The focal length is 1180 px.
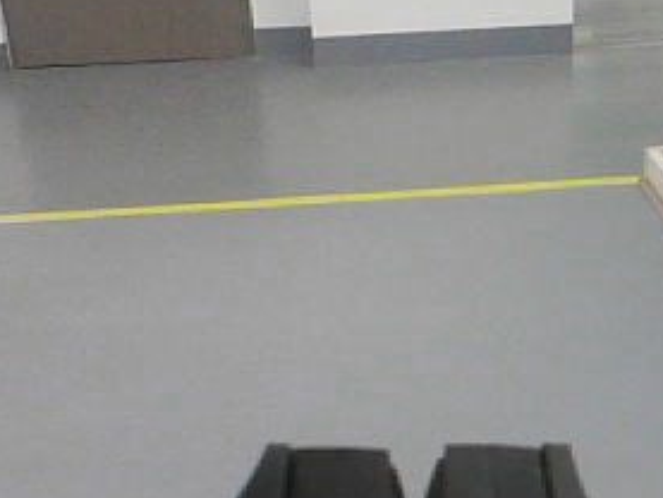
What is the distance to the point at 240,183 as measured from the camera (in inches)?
123.71

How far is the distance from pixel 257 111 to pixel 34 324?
1.546 metres

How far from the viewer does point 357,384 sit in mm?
2079

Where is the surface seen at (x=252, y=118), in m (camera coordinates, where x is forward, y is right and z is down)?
(3.719, -0.247, -0.408)

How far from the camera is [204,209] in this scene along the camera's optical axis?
9.772 feet

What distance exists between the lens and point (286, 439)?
6.211ft

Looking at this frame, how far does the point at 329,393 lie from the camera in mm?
2050

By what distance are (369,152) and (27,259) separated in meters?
1.010

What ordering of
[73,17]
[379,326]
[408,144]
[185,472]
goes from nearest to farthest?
[185,472], [379,326], [408,144], [73,17]

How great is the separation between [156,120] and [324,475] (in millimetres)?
3712

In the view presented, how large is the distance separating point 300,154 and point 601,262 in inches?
43.97

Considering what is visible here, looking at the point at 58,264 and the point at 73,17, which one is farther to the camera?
the point at 73,17

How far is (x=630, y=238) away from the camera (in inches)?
102.23

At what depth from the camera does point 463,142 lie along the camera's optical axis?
334.2cm

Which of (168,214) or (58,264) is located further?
(168,214)

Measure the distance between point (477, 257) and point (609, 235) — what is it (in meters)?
0.309

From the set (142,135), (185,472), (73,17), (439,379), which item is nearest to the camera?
(185,472)

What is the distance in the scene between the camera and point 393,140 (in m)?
3.416

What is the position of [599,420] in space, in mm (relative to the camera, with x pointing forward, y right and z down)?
(1897, 433, 277)

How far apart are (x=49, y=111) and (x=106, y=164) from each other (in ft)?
2.312

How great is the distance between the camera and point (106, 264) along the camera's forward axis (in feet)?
8.812

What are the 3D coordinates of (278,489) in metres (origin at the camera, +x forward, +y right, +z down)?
(0.117, -0.005, 0.024)

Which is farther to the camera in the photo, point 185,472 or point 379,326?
point 379,326
